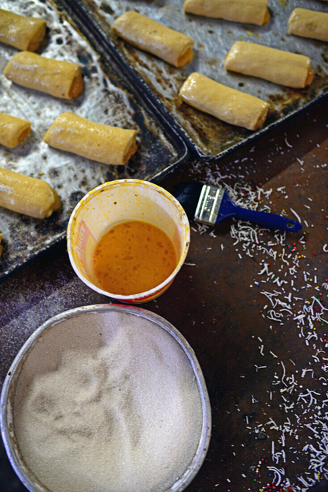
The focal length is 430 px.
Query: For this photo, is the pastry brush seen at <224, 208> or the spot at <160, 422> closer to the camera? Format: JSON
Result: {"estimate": "spot at <160, 422>"}
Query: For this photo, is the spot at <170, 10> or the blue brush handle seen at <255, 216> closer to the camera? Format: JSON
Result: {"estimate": "blue brush handle seen at <255, 216>"}
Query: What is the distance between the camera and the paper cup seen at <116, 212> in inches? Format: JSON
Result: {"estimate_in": 22.7}
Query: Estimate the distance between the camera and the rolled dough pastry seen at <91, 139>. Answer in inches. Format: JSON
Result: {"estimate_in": 25.3}
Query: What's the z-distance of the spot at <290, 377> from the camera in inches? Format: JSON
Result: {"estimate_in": 23.8}
